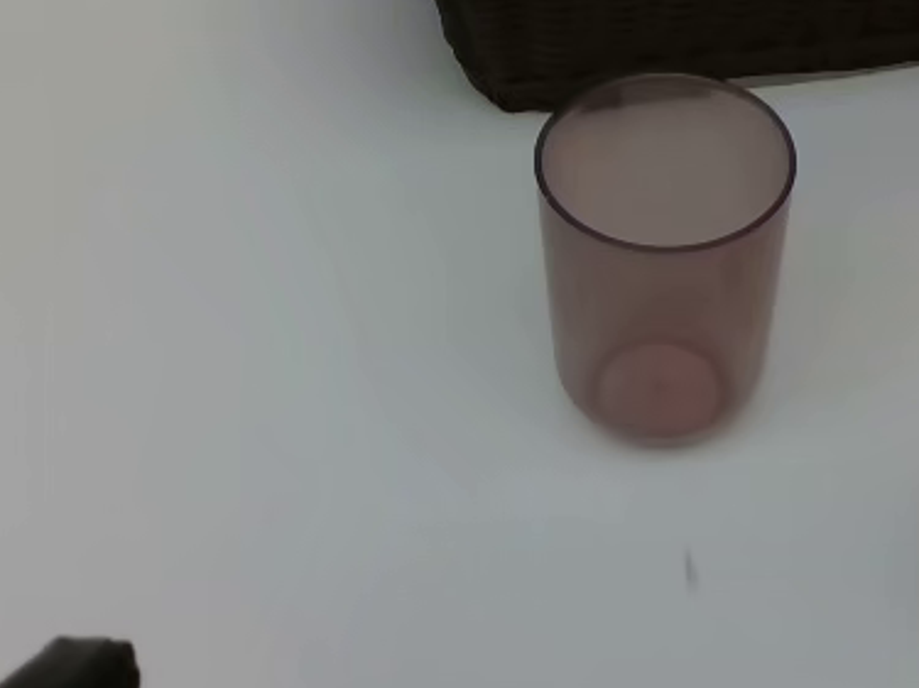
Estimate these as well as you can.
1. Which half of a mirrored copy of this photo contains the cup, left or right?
left
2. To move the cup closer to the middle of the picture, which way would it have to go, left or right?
left
